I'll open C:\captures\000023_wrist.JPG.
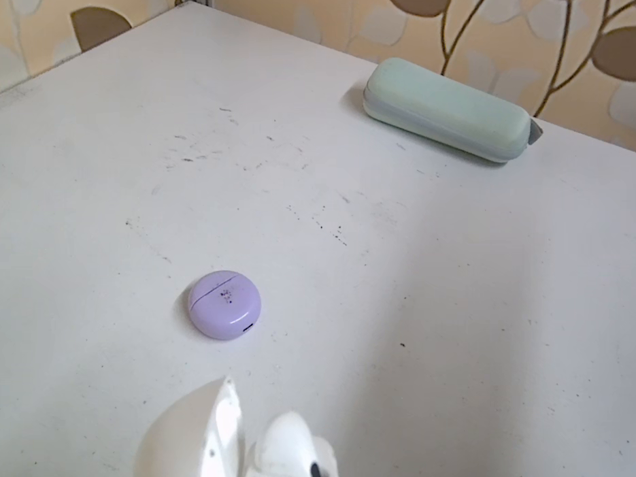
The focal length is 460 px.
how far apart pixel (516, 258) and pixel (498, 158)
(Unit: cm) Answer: The direct distance between pixel (516, 258) and pixel (498, 158) works out to 13.2 centimeters.
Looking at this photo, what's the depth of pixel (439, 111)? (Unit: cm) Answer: Along the camera's viewing axis, pixel (439, 111) is 50.1 centimeters out.
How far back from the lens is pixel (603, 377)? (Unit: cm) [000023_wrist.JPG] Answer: In camera coordinates, pixel (603, 377) has a depth of 33.3 centimeters.
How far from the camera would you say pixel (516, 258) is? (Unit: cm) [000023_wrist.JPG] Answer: Relative to the camera, pixel (516, 258) sits at a depth of 41.1 centimeters.
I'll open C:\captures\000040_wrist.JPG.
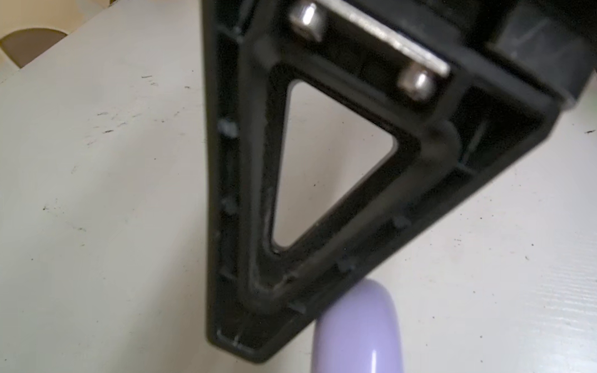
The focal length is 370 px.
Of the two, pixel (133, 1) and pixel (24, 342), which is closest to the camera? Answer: Looking at pixel (133, 1) and pixel (24, 342), the camera sits closer to pixel (24, 342).
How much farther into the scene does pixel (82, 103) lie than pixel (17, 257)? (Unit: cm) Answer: Pixel (82, 103) is farther from the camera than pixel (17, 257) by 14.7 centimeters.
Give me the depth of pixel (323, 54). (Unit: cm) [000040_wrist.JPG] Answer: From where the picture was taken, pixel (323, 54) is about 6.6 centimeters away.
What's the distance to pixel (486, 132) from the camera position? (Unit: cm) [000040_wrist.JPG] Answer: The image puts pixel (486, 132) at a depth of 6.2 centimeters.
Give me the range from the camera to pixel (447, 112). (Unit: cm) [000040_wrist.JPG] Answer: Measured from the camera, pixel (447, 112) is 6.0 centimeters away.
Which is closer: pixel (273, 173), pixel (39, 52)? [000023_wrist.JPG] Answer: Looking at pixel (273, 173) and pixel (39, 52), what sits nearer the lens is pixel (273, 173).
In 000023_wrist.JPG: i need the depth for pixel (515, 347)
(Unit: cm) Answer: From where the picture was taken, pixel (515, 347) is about 34.0 centimeters away.
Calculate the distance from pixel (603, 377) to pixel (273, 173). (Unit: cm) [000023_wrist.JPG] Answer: Taking depth into account, pixel (603, 377) and pixel (273, 173) are 31.2 centimeters apart.
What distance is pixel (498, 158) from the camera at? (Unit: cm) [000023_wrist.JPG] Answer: Pixel (498, 158) has a depth from the camera of 50.2 centimeters.
